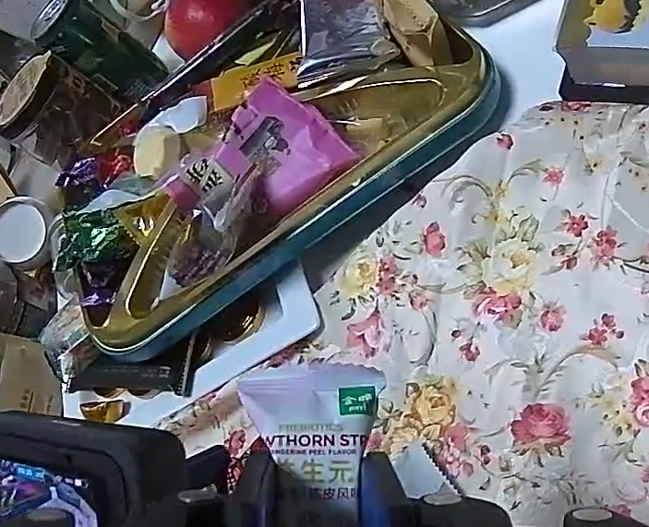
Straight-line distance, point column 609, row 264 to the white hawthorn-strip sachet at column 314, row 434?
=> 21.2cm
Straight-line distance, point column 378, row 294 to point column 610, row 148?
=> 14.3cm
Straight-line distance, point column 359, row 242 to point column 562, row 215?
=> 11.8cm
